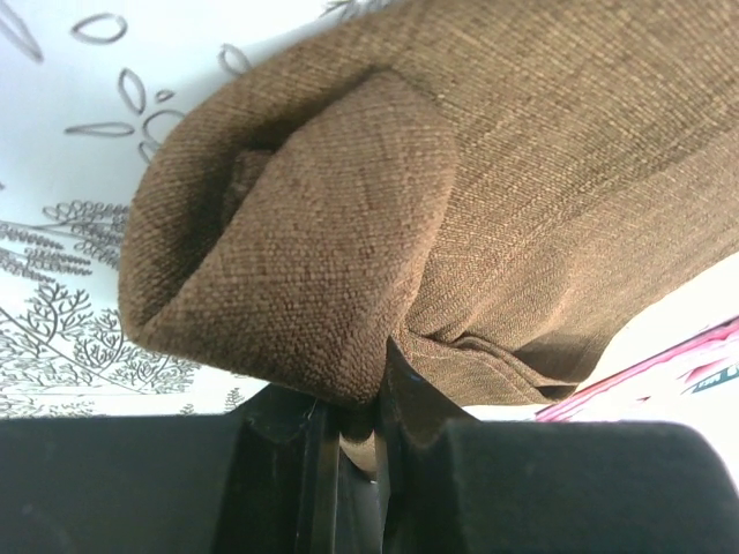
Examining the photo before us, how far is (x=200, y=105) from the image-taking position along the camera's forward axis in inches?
2.91

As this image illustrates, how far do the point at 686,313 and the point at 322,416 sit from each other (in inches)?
12.84

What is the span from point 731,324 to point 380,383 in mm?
405

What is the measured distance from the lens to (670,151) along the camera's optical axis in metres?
0.13

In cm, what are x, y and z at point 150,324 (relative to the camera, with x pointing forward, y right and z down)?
(8.7, -4.0, 0.8)

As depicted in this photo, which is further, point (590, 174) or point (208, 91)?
point (590, 174)

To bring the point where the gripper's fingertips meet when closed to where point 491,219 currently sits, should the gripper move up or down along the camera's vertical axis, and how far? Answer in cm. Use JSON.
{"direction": "up", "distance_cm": 3.5}

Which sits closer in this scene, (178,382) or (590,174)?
(590,174)

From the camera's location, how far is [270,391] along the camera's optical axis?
9.0 cm

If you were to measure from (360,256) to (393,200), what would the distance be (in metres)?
0.01

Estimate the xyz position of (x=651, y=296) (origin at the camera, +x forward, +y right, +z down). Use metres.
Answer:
(0.235, 0.153, 0.008)

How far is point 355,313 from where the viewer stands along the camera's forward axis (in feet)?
0.30

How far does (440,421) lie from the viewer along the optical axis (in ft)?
0.24

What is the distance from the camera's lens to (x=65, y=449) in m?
0.03

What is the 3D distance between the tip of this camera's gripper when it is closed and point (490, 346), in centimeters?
8.3

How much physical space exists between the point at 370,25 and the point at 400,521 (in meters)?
0.08

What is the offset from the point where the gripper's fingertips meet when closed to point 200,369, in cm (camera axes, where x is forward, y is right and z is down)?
(-0.1, -5.1, 1.1)

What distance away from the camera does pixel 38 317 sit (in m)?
0.10

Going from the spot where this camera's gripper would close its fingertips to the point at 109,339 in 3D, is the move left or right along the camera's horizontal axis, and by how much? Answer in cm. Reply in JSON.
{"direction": "left", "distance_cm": 6.5}

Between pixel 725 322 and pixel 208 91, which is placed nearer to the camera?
pixel 208 91

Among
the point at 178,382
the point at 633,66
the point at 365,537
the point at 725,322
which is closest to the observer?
the point at 633,66

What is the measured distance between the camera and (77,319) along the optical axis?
108 mm

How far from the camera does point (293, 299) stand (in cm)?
8.7

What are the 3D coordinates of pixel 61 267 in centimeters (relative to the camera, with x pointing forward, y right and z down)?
(9.3, -6.2, -0.3)

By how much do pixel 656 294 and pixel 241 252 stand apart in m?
0.24

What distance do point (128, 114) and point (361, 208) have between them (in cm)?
4.2

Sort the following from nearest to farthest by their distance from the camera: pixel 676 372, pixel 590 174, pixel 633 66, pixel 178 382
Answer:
pixel 633 66
pixel 590 174
pixel 178 382
pixel 676 372
